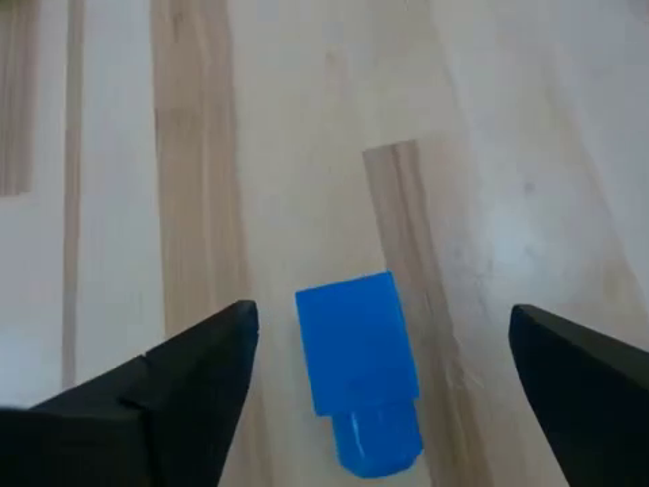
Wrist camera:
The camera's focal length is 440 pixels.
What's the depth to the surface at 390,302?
Around 13.5 centimeters
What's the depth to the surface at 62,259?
Around 19.4 centimeters
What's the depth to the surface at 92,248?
Around 19.3 centimeters
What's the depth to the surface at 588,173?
Around 17.0 centimeters
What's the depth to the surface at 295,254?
Around 17.9 centimeters
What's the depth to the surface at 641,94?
Around 17.6 centimeters
